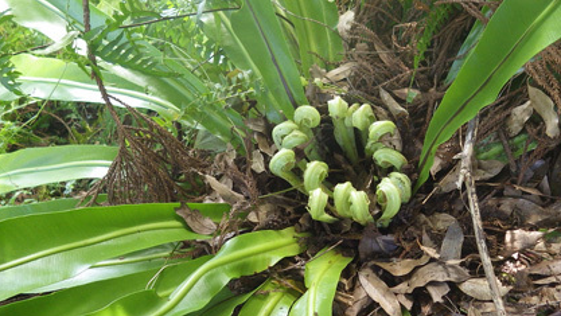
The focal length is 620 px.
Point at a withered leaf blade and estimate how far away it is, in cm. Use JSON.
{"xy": [432, 276], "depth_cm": 61.6}
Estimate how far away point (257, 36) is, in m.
0.695
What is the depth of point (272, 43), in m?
0.705
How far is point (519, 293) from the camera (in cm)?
58.7
